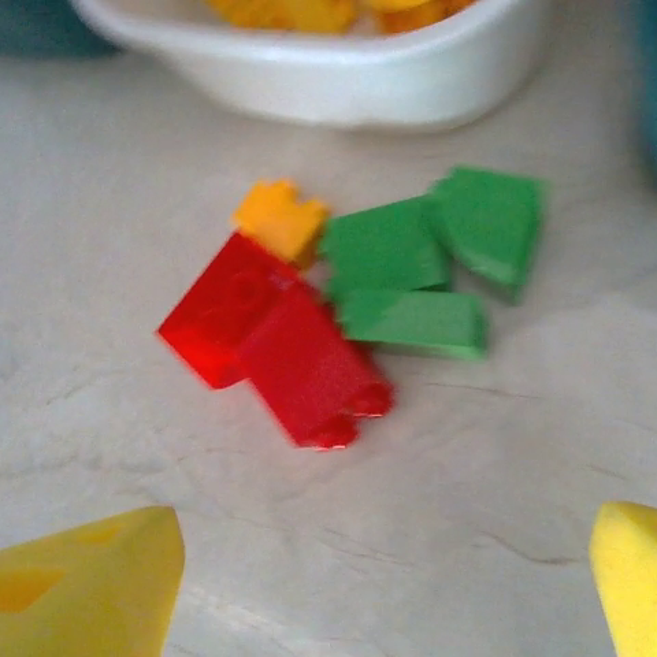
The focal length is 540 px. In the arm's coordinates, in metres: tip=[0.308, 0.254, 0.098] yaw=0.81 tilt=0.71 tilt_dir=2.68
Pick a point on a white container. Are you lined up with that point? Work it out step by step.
White container: pixel (440, 75)
Spot straight below the gripper: (449, 492)
Error right in the image ≈ 0.008 m
Error up in the image ≈ 0.118 m
Image right, in the arm's axes = (cos(yaw), sin(yaw)) = (cos(0.81), sin(0.81)) = (0.689, 0.724)
Image up, in the arm's axes = (-sin(yaw), cos(yaw)) = (-0.724, 0.689)
Move = error right × image right + error up × image up = 0.008 × (0.689, 0.724) + 0.118 × (-0.724, 0.689) = (-0.080, 0.087) m
Target = tip + move = (0.308, 0.254) + (-0.080, 0.087) = (0.228, 0.341) m
Length of the move = √((-0.080)² + 0.087²) = 0.118 m
Lined up (within 0.02 m)? 0.118 ≥ 0.02, so no
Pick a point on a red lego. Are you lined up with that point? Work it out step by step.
Red lego: pixel (318, 382)
Spot straight below the gripper: (449, 492)
Error right in the image ≈ -0.034 m
Error up in the image ≈ 0.034 m
Image right, in the arm's axes = (cos(yaw), sin(yaw)) = (cos(0.81), sin(0.81)) = (0.689, 0.724)
Image up, in the arm's axes = (-sin(yaw), cos(yaw)) = (-0.724, 0.689)
Move = error right × image right + error up × image up = -0.034 × (0.689, 0.724) + 0.034 × (-0.724, 0.689) = (-0.048, -0.001) m
Target = tip + move = (0.308, 0.254) + (-0.048, -0.001) = (0.260, 0.253) m
Length of the move = √((-0.048)² + (-0.001)²) = 0.048 m
Lined up (within 0.02 m)? 0.048 ≥ 0.02, so no
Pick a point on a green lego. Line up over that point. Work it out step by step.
Green lego: pixel (420, 322)
Spot straight below the gripper: (449, 492)
Error right in the image ≈ -0.002 m
Error up in the image ≈ 0.050 m
Image right, in the arm's axes = (cos(yaw), sin(yaw)) = (cos(0.81), sin(0.81)) = (0.689, 0.724)
Image up, in the arm's axes = (-sin(yaw), cos(yaw)) = (-0.724, 0.689)
Move = error right × image right + error up × image up = -0.002 × (0.689, 0.724) + 0.050 × (-0.724, 0.689) = (-0.038, 0.033) m
Target = tip + move = (0.308, 0.254) + (-0.038, 0.033) = (0.270, 0.287) m
Length of the move = √((-0.038)² + 0.033²) = 0.050 m
Lined up before the move (within 0.02 m)? 0.050 ≥ 0.02, so no
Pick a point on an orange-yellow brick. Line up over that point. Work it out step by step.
Orange-yellow brick: pixel (288, 226)
Spot straight below the gripper: (449, 492)
Error right in the image ≈ -0.051 m
Error up in the image ≈ 0.092 m
Image right, in the arm's axes = (cos(yaw), sin(yaw)) = (cos(0.81), sin(0.81)) = (0.689, 0.724)
Image up, in the arm's axes = (-sin(yaw), cos(yaw)) = (-0.724, 0.689)
Move = error right × image right + error up × image up = -0.051 × (0.689, 0.724) + 0.092 × (-0.724, 0.689) = (-0.102, 0.026) m
Target = tip + move = (0.308, 0.254) + (-0.102, 0.026) = (0.206, 0.280) m
Length of the move = √((-0.102)² + 0.026²) = 0.105 m
Lined up before the move (within 0.02 m)? 0.105 ≥ 0.02, so no
